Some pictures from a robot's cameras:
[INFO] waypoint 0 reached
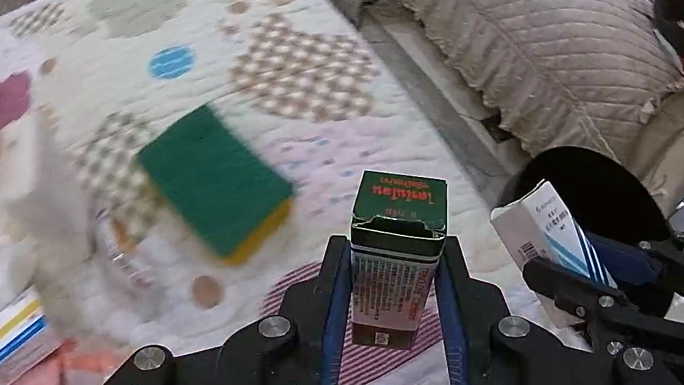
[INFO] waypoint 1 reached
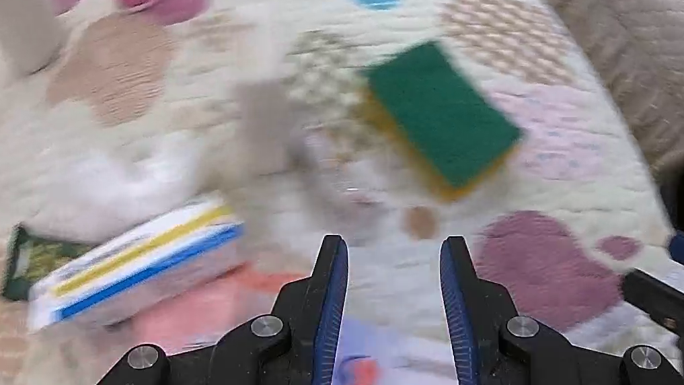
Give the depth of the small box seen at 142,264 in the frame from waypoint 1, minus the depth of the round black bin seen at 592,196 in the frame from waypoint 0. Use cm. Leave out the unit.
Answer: -24.5
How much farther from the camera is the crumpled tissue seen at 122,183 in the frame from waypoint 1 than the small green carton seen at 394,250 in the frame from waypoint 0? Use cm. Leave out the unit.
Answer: 8.8
